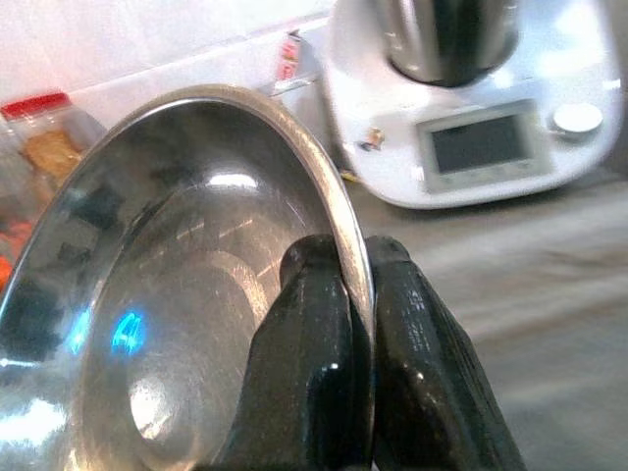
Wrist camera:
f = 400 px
How far is the spot at (23, 54) located from the spot at (93, 25), in cm? Roughly is fine. Format: JSON -> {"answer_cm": 14}
How far is the spot at (255, 393) from me, looking through this camera, in cm? Roughly is fine. Format: JSON -> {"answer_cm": 6}
If you measured straight from the spot at (487, 63) to the spot at (185, 91) with a ruler, what would you get, in cm? Roughly is fine. Format: JSON -> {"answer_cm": 38}
What's the camera's distance to the spot at (23, 54), in cm? Roughly is fine. Format: JSON -> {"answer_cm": 67}
Does the spot at (486, 298) lie farther from the camera than the spot at (487, 63)? Format: JSON -> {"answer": false}
